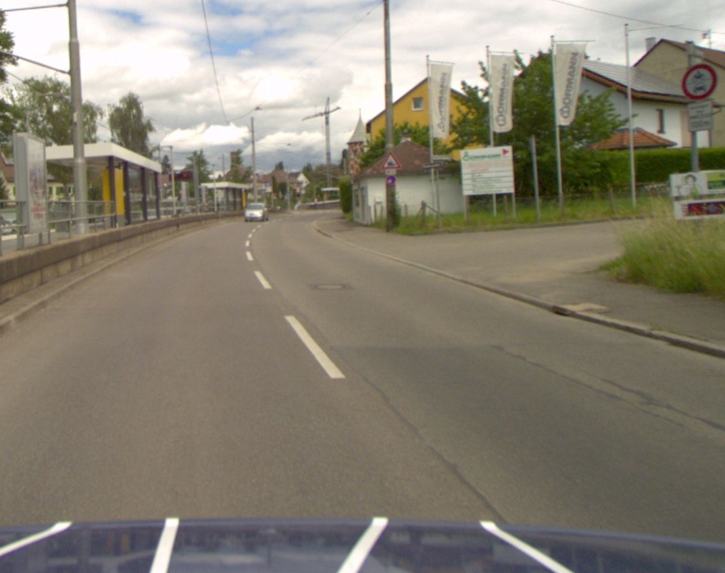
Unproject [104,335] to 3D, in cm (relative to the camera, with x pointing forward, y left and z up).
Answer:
(756, 335, -69)

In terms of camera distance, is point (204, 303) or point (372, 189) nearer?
point (204, 303)

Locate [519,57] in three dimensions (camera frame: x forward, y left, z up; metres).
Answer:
(27.19, -5.92, 9.41)

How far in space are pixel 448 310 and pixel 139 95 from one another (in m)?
64.0

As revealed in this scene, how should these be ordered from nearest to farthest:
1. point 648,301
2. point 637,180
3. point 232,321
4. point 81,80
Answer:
point 232,321 → point 648,301 → point 81,80 → point 637,180

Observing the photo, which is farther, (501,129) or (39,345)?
(501,129)

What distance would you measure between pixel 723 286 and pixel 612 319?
146cm

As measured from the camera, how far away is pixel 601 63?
141ft

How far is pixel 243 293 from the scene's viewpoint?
11.3 m

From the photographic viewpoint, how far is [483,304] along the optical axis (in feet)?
35.5

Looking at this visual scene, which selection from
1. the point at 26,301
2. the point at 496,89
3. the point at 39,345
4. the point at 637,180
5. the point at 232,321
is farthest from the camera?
the point at 637,180

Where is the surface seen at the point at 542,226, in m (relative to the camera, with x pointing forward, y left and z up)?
(23.84, -5.67, 2.19)

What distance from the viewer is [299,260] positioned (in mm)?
17767

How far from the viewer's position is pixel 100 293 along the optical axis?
36.6 feet

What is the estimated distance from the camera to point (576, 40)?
26.4 metres

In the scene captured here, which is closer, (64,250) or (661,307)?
(661,307)

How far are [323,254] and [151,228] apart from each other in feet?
28.9

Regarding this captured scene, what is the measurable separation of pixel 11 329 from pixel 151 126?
65393 mm

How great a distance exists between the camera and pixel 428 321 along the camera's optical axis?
30.7ft

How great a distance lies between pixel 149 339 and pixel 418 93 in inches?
2093

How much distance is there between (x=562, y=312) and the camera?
32.5 feet

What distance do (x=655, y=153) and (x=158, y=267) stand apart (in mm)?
28613

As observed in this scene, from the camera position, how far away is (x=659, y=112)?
4167cm
